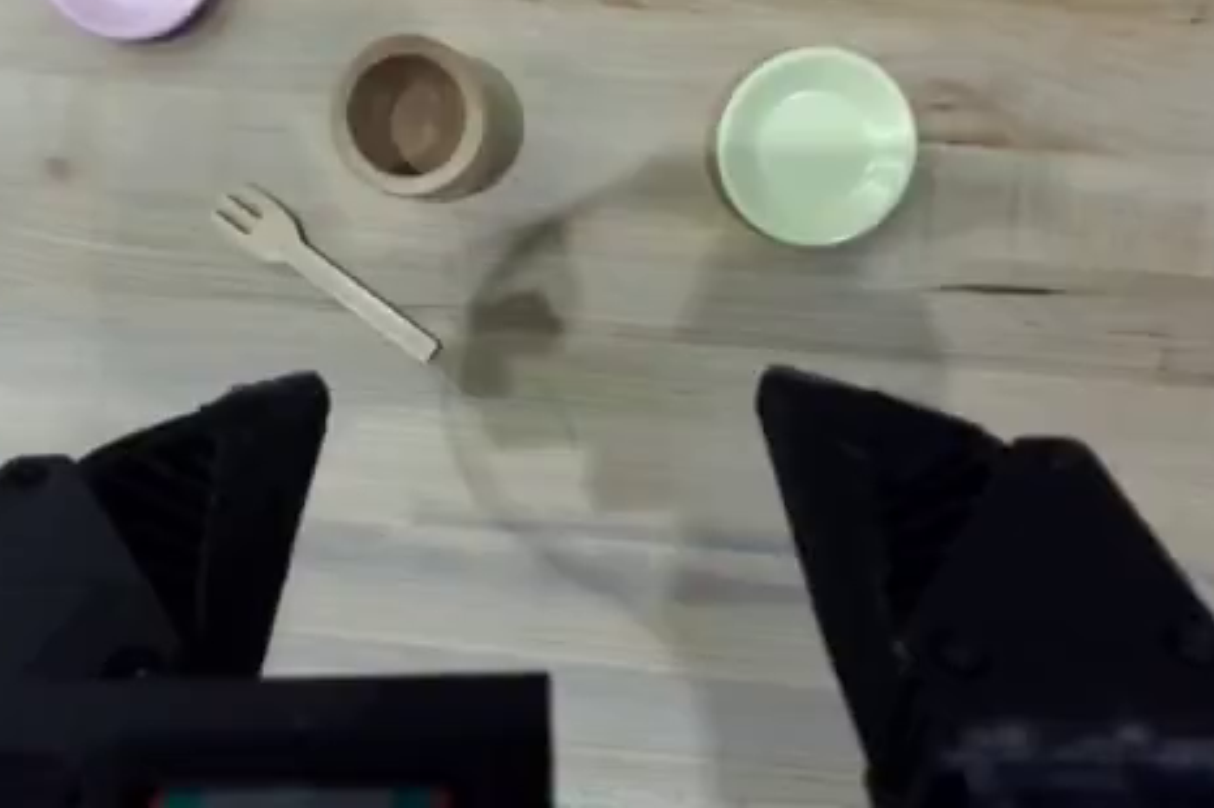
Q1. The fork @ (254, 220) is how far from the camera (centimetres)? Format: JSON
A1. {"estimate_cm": 41.4}

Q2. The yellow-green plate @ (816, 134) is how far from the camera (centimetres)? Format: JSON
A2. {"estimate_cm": 39.2}

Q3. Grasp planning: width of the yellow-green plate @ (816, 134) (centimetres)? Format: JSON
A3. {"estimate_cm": 8.1}

